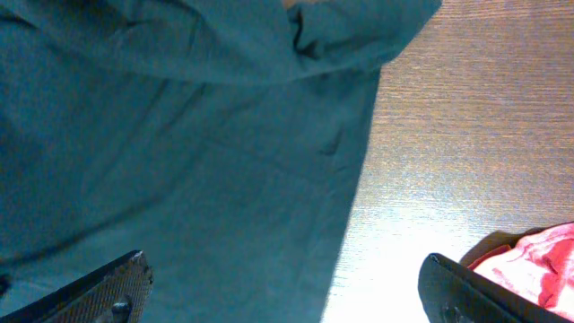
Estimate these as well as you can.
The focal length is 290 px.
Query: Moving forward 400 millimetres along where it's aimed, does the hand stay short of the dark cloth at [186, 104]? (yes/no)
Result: No.
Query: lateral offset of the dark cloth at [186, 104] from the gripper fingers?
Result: 0.100 metres left.
